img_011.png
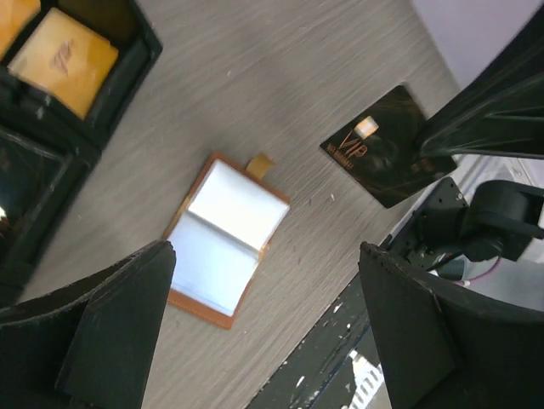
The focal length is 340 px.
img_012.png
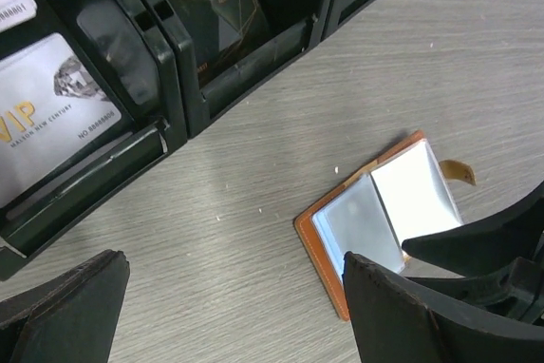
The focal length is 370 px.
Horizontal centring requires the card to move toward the right.
